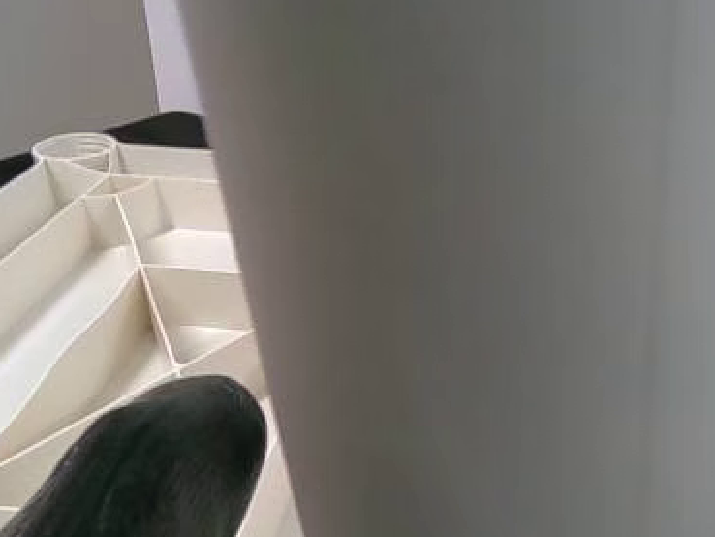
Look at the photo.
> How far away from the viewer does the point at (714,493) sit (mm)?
68 millimetres
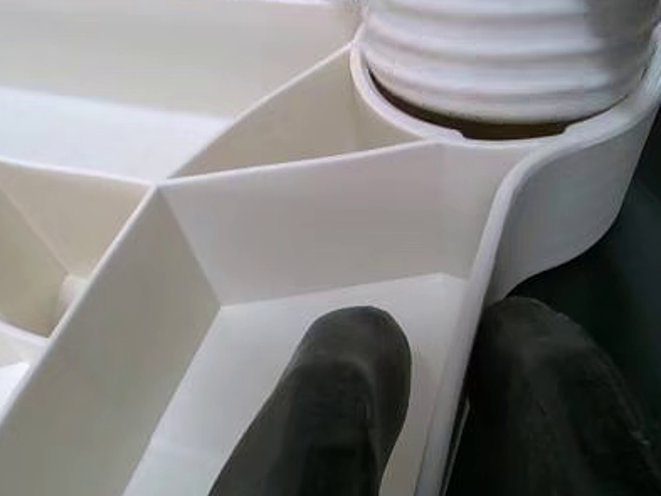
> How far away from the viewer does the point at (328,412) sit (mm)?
67 millimetres
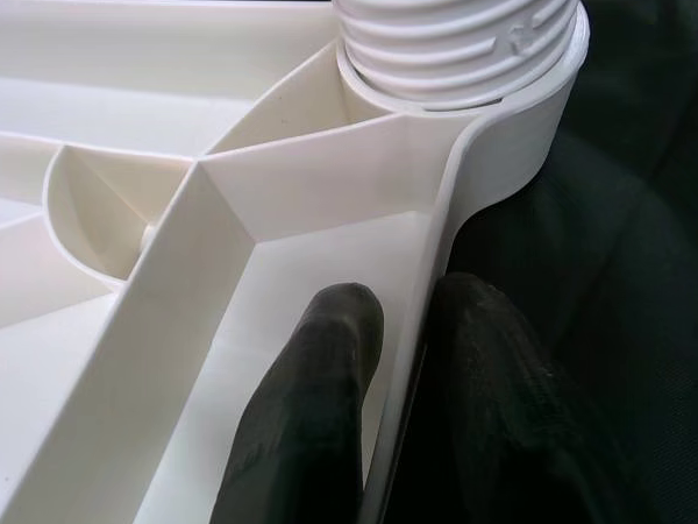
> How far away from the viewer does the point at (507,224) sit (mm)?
138 millimetres
